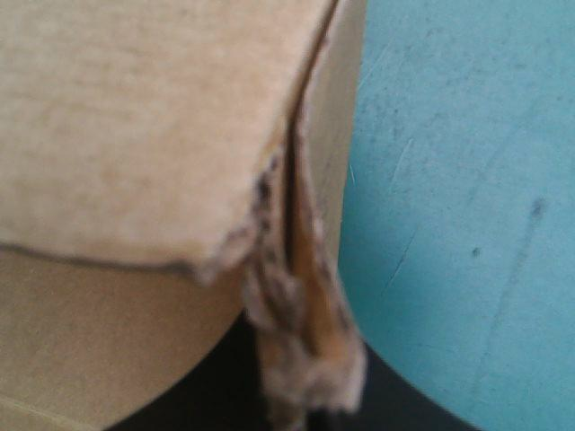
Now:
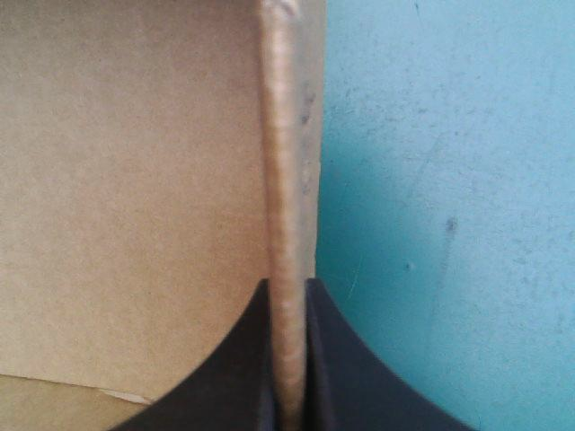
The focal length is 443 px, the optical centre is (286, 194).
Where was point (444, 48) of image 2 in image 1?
out of view
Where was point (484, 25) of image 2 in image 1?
out of view
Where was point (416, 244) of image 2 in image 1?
[490, 227]
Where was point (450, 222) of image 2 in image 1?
[537, 203]
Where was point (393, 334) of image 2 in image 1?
[446, 333]
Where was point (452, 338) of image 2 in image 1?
[520, 347]
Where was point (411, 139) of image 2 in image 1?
[502, 98]
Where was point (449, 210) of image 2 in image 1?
[538, 190]
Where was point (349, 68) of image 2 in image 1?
[435, 3]
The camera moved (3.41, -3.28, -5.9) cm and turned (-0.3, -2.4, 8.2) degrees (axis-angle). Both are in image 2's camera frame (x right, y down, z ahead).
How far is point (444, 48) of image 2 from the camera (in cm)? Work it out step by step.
Match in image 1: out of view, so can't triangulate
Estimated depth ≈ 28.9 cm
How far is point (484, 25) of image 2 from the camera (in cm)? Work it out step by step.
Match in image 1: out of view, so can't triangulate
Estimated depth ≈ 28.3 cm
